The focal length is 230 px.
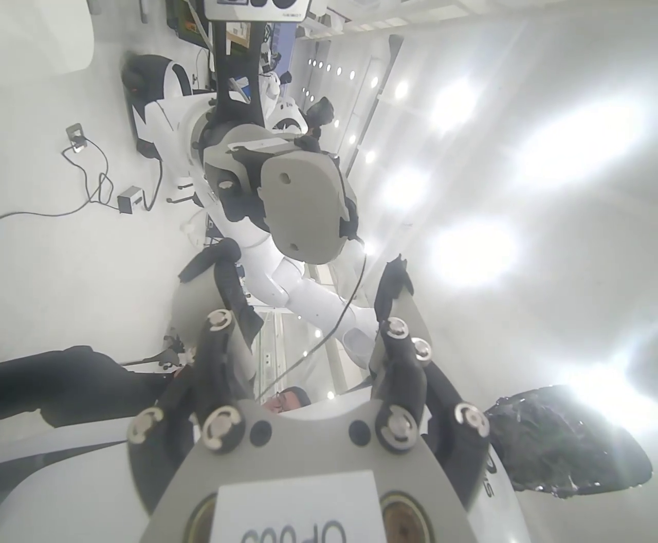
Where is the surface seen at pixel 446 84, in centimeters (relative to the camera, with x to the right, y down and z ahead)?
(253.0, -360.7, 445.2)

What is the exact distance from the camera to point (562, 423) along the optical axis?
398 millimetres

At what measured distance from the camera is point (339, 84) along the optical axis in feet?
21.38

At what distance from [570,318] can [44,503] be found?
167.69 inches

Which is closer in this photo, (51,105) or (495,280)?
(51,105)

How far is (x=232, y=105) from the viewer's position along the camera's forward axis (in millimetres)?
181

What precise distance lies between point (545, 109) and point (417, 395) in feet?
16.70

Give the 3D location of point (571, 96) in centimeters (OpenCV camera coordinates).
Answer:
(340.4, -230.7, 304.8)

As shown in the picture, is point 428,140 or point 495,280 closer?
point 495,280

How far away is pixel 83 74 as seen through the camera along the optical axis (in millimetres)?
1176

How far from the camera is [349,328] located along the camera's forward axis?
1.608ft

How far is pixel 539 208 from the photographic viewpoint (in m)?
3.15

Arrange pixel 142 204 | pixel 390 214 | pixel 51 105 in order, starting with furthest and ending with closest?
pixel 390 214 > pixel 142 204 > pixel 51 105

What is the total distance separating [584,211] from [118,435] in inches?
173.36

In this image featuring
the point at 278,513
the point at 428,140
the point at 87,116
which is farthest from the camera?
the point at 428,140

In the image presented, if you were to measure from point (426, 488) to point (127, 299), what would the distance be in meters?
2.52

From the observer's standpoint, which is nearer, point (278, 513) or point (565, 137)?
point (278, 513)

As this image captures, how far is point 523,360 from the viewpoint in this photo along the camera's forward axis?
3.17m

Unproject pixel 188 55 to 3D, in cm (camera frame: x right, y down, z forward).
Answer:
(-140.0, -235.1, 251.8)

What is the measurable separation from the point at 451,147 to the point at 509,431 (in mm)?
5200

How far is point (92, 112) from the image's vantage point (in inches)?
49.89

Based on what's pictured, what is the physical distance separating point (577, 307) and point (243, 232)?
4.08 metres

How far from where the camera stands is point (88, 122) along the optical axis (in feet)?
4.07
